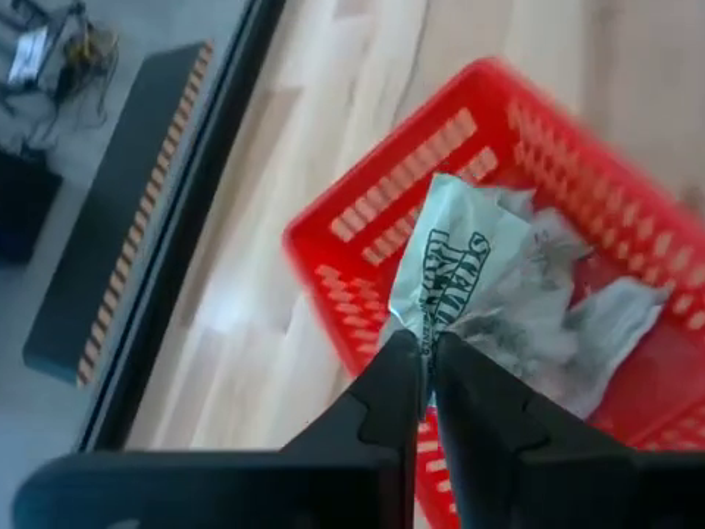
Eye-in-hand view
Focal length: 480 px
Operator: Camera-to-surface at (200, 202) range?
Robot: 0.324 metres
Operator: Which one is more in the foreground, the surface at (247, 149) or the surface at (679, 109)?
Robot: The surface at (679, 109)
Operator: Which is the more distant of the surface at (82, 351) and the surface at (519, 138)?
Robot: The surface at (82, 351)
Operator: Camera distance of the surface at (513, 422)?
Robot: 0.063 metres
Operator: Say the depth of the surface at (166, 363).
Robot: 0.299 metres
